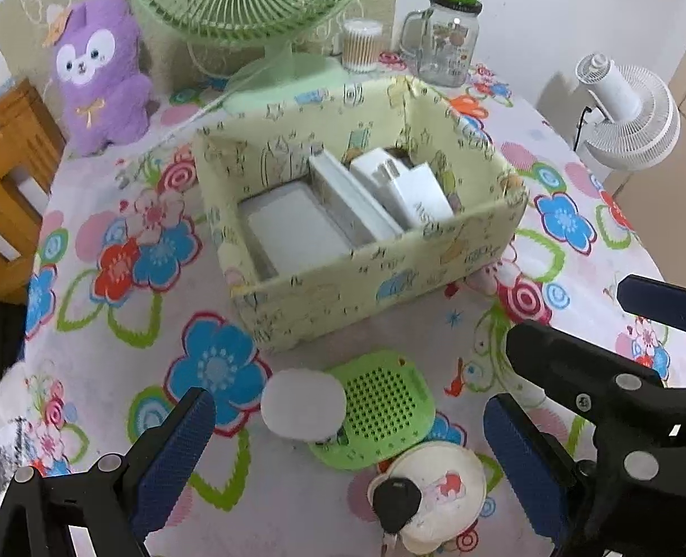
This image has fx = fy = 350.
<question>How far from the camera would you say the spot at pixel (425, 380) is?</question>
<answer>0.238 m</answer>
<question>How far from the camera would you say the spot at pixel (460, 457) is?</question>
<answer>0.202 m</answer>
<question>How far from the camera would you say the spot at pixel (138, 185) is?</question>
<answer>0.328 m</answer>
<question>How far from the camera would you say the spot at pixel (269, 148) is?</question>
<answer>0.258 m</answer>
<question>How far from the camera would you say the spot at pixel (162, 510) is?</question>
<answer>0.067 m</answer>
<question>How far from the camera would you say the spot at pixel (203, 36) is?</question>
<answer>0.247 m</answer>
